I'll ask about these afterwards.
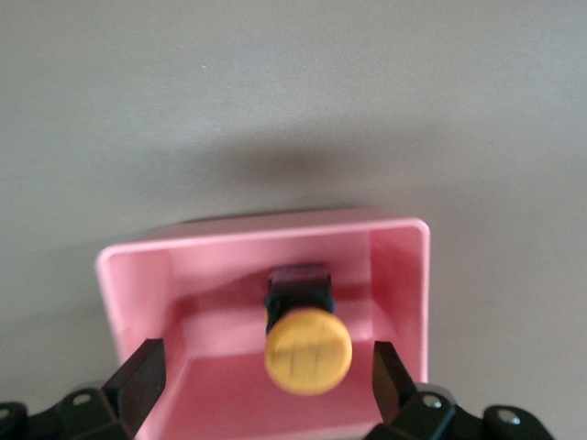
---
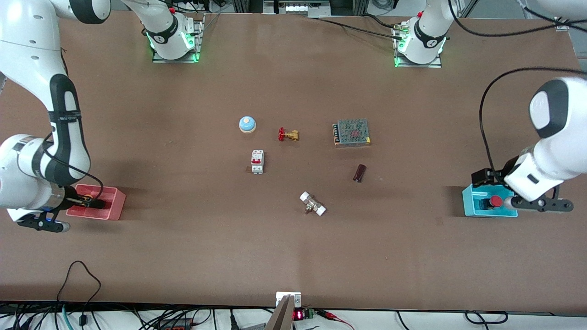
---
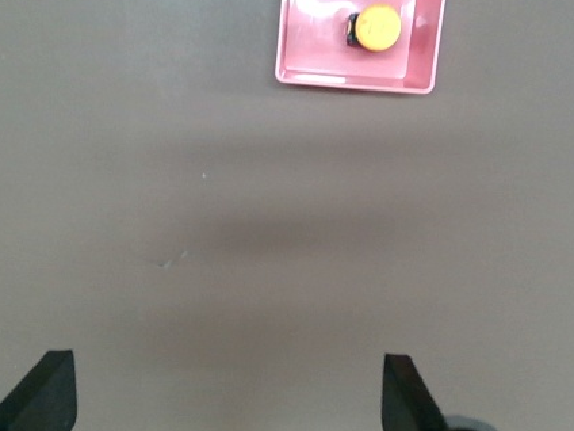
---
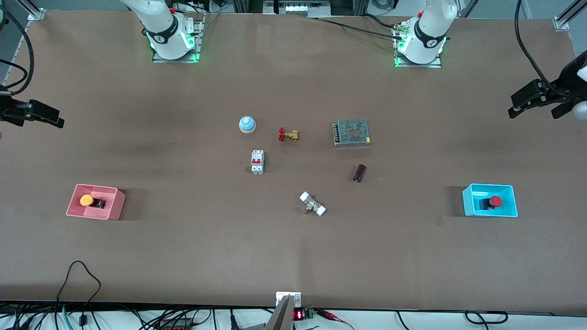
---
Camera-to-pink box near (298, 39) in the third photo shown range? Somewhere near 0.519 metres.
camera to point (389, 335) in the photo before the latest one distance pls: About 0.621 metres from the camera.
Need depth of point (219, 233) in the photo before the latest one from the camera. 0.577 metres, roughly.
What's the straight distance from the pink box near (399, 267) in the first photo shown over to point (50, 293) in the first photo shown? The distance is about 0.217 metres.
